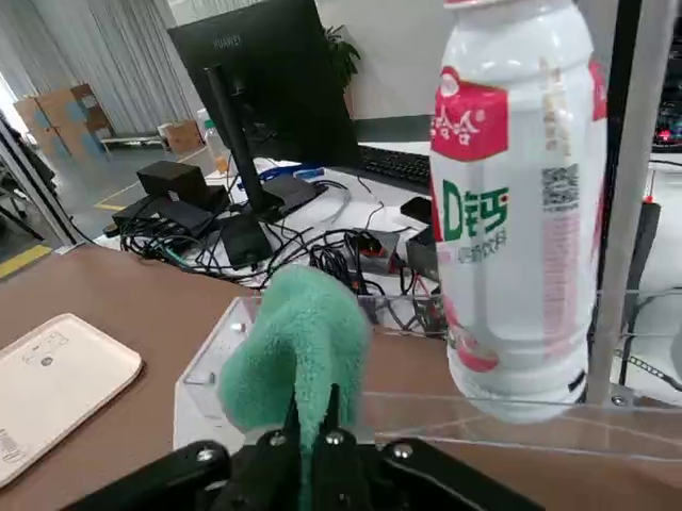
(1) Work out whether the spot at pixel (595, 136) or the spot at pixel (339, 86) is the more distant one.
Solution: The spot at pixel (339, 86).
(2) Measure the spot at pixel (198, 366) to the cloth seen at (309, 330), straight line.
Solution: Around 126 mm.
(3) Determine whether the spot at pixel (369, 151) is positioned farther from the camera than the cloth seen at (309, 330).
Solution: Yes.
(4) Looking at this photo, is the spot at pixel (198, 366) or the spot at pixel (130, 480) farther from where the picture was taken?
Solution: The spot at pixel (198, 366).
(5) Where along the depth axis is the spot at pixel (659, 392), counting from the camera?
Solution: Around 386 mm.
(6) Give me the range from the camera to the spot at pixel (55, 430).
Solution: Around 510 mm.
